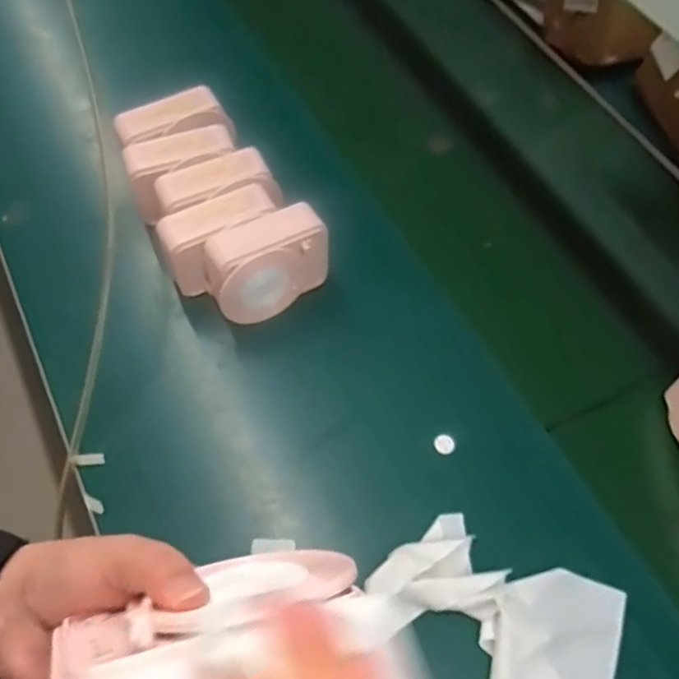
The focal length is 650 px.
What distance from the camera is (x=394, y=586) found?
57.1 centimetres

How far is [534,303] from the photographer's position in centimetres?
75.3

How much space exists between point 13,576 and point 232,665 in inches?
5.83

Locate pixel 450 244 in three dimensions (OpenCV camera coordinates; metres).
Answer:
(0.137, -0.116, 0.793)

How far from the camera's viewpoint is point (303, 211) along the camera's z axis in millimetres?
675

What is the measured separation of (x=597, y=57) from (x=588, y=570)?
70.4cm

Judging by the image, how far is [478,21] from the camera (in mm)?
1069

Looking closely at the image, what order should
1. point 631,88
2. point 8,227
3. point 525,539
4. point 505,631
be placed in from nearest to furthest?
point 505,631, point 525,539, point 8,227, point 631,88

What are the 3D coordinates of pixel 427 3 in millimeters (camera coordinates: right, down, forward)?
(154, -589, 1136)

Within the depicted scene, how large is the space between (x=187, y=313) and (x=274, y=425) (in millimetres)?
175

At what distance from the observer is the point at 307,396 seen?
0.68 metres

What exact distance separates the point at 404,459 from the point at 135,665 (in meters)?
0.45

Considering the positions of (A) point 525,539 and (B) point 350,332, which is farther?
(B) point 350,332

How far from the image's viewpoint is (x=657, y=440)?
26.75 inches

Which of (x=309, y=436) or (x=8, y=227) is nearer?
(x=309, y=436)

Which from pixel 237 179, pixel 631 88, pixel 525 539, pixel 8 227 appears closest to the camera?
pixel 525 539

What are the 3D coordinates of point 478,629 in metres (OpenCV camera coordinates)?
(0.123, 0.257, 0.575)

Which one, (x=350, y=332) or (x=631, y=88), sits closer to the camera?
(x=350, y=332)

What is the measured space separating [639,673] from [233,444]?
0.42m

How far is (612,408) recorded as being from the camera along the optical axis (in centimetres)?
69.5

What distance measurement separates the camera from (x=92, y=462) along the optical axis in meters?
0.64

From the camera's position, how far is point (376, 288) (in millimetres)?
752

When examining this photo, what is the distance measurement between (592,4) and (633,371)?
526mm
